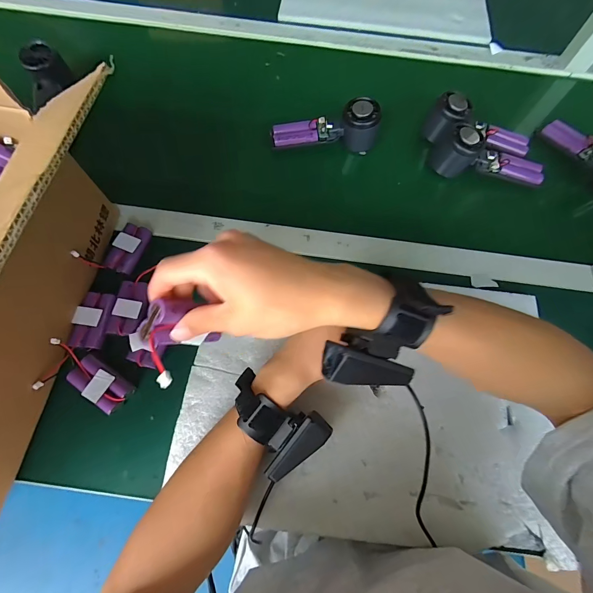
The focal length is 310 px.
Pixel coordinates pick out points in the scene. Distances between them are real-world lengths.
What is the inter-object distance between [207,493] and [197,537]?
0.032 meters

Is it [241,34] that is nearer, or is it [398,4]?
[241,34]

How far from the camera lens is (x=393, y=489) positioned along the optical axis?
31.2cm

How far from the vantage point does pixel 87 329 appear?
0.359 metres

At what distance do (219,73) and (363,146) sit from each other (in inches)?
13.13

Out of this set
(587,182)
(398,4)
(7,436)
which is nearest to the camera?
(7,436)

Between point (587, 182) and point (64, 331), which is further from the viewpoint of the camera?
point (587, 182)

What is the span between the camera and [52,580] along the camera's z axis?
0.855m

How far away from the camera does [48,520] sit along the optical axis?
876mm

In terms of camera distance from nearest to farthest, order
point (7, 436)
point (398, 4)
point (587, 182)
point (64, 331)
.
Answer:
point (7, 436), point (64, 331), point (587, 182), point (398, 4)

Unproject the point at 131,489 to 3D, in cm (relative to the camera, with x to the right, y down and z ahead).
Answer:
(-16.8, 19.6, 31.8)

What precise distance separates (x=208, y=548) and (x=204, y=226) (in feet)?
1.158

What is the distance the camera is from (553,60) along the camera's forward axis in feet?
1.912

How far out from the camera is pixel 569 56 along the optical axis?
553 mm

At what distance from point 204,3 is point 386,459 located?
0.843 metres

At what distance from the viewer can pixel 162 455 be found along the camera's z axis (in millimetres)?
328

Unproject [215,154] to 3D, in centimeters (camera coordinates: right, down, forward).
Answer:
(-16.3, -28.5, 62.7)

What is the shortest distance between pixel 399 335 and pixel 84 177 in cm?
38.2

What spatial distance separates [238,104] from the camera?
604mm

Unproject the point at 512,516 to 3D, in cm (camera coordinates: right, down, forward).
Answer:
(21.4, 21.9, 31.0)

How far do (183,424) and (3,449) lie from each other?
0.524ft

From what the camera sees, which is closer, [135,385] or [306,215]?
[135,385]

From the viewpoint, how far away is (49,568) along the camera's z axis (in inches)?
33.82
